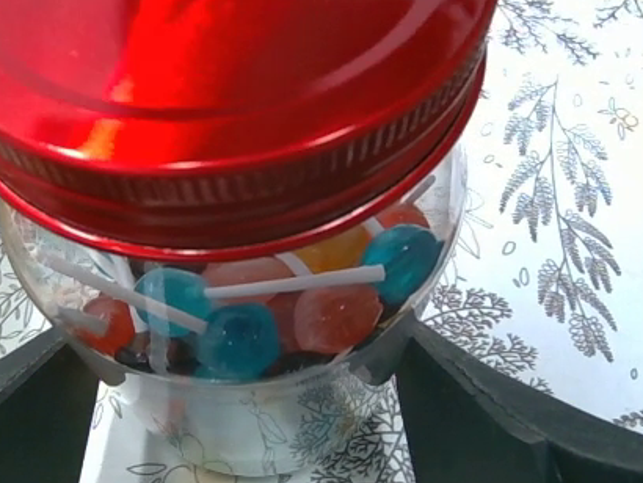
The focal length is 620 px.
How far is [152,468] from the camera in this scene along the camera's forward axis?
0.157 meters

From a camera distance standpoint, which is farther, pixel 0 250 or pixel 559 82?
pixel 559 82

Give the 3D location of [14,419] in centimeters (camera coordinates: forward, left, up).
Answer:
(9.0, 4.8, -2.8)

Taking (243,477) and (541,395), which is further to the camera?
(243,477)

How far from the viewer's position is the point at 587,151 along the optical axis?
220 mm

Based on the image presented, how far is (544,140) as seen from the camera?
222mm

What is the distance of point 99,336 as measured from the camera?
0.079 m

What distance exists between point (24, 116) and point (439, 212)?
5.5 centimetres

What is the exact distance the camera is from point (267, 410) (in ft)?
0.313

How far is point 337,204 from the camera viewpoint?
0.059 m

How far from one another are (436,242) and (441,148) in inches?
0.93

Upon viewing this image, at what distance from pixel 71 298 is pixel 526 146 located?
181mm

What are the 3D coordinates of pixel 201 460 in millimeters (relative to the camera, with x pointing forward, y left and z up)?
(144, 29, -52)

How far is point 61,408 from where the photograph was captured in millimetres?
113

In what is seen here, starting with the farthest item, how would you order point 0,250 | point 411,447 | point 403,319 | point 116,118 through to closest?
point 0,250
point 411,447
point 403,319
point 116,118

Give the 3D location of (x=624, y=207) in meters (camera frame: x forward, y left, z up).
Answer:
(0.209, -0.097, 0.011)

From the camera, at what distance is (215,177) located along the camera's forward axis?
49mm

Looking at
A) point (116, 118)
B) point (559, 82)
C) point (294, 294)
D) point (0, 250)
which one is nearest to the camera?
point (116, 118)

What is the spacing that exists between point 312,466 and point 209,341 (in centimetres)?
9.7

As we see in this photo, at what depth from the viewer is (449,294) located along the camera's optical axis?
189 mm

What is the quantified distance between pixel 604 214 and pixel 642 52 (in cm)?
7.9

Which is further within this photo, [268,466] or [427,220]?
[268,466]

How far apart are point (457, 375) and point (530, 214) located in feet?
0.373
